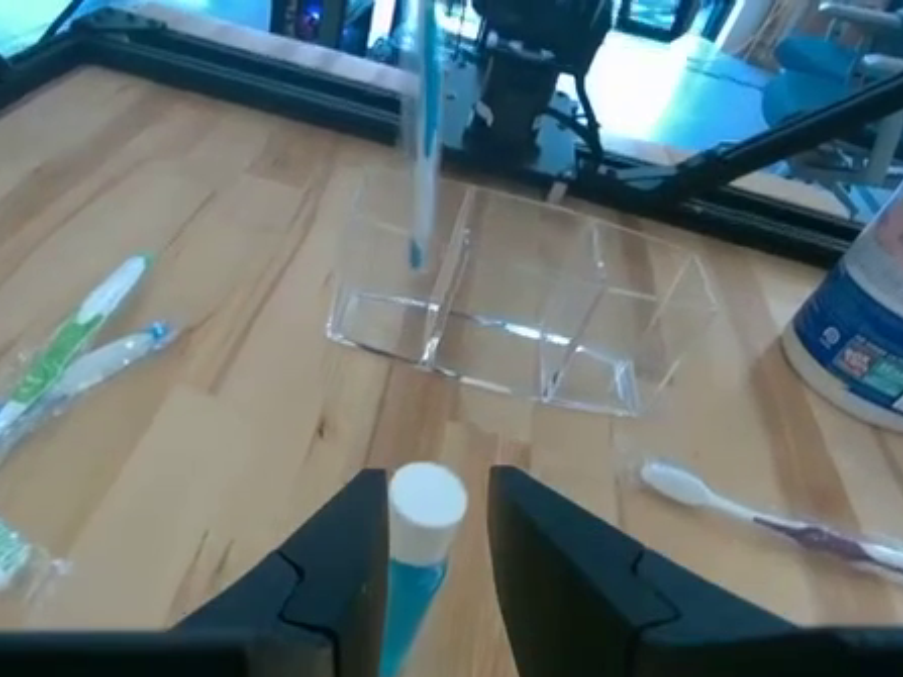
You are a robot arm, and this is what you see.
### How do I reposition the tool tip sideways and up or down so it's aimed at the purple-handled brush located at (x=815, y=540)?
Needs 0.196 meters right and 0.128 meters down to point at the purple-handled brush located at (x=815, y=540).

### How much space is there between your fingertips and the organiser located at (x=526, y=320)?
About 0.312 meters straight-line.

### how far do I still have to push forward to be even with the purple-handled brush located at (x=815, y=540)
It's 0.168 meters.

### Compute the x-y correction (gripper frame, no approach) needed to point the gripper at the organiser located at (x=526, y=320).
The in-plane displacement from the gripper axis to the organiser located at (x=526, y=320) amounts to 0.077 meters right and 0.055 meters down.

